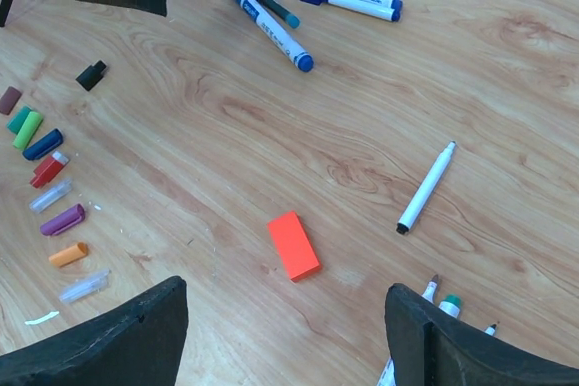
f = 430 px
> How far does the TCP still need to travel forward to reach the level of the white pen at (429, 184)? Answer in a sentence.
Ignoring sideways offset, the white pen at (429, 184) is ahead of the fingertips along the gripper's pointing direction by 0.154 m.
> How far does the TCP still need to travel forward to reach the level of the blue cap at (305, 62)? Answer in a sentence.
Ignoring sideways offset, the blue cap at (305, 62) is ahead of the fingertips along the gripper's pointing direction by 0.283 m.
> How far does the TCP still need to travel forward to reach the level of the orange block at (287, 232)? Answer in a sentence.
Ignoring sideways offset, the orange block at (287, 232) is ahead of the fingertips along the gripper's pointing direction by 0.131 m.
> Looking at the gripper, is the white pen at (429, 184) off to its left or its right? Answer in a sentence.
Relative to the gripper, the white pen at (429, 184) is on the right.
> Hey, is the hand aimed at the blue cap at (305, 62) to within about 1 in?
No
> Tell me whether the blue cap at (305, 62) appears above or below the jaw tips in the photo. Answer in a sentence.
In the photo, the blue cap at (305, 62) is above the jaw tips.
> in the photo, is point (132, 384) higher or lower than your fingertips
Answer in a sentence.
Point (132, 384) is lower in the photo.
